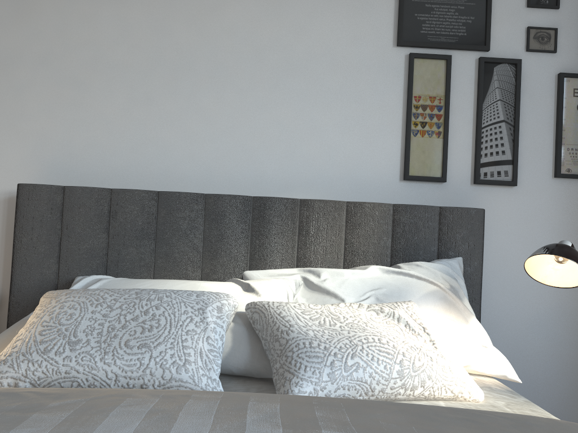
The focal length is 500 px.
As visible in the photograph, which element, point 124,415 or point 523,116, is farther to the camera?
point 523,116

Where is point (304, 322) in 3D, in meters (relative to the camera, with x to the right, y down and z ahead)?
(0.04, 0.23, 1.21)

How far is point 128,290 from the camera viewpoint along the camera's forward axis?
1248 millimetres

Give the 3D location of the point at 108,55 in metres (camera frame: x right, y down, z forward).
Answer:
(-0.71, -0.67, 1.96)

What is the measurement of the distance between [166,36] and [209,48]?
0.18 meters

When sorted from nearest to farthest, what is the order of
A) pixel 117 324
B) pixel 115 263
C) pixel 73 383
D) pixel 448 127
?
1. pixel 73 383
2. pixel 117 324
3. pixel 115 263
4. pixel 448 127

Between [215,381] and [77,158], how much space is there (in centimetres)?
126

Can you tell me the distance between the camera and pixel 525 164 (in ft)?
6.48

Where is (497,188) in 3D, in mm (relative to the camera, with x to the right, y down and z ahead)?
(818, -146, 1969)

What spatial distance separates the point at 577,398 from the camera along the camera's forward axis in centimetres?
194

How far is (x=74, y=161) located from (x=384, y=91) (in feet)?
4.09

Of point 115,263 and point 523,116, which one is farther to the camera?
point 523,116

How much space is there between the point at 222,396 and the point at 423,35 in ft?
5.45

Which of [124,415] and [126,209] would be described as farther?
[126,209]

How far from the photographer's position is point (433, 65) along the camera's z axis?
1.97 m

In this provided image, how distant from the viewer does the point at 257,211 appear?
5.87ft

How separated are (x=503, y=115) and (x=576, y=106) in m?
0.29

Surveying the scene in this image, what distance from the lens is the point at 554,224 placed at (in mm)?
1967

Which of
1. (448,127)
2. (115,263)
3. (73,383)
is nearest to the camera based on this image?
(73,383)

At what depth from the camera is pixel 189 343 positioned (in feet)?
3.64

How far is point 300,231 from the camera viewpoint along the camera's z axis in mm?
1789

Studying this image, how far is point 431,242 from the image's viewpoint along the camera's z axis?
1793 millimetres

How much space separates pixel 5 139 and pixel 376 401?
68.9 inches
